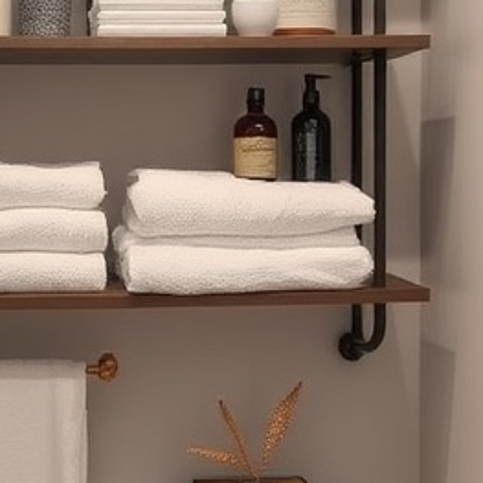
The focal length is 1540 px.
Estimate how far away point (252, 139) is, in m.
2.275
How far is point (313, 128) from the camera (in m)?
2.314
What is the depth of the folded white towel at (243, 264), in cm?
215.4
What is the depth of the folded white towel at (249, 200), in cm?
216.6
